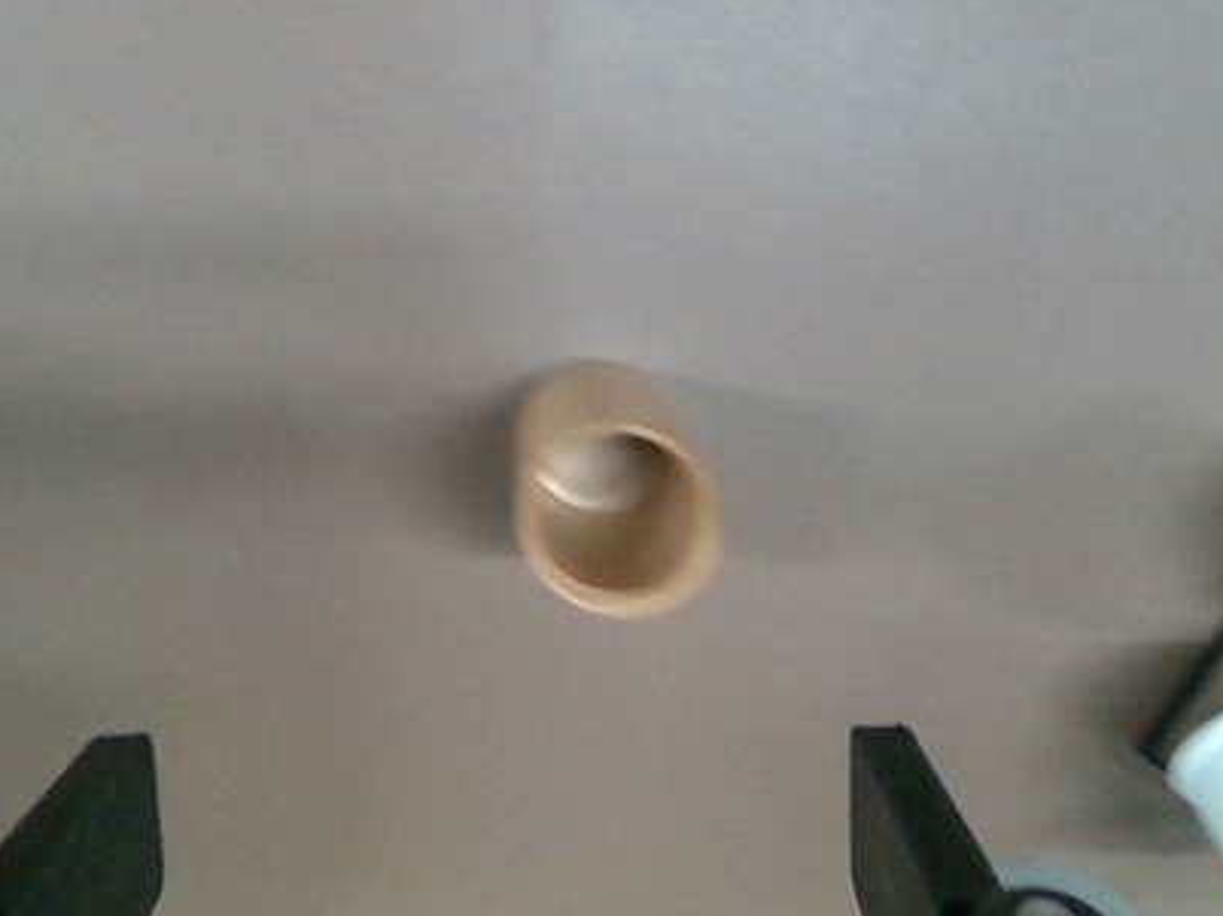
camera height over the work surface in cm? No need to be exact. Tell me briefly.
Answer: The camera is at 57 cm.
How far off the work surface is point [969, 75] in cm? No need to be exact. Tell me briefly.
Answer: It's 0 cm up.
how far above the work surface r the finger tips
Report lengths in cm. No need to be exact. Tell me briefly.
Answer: I'd estimate 42 cm.
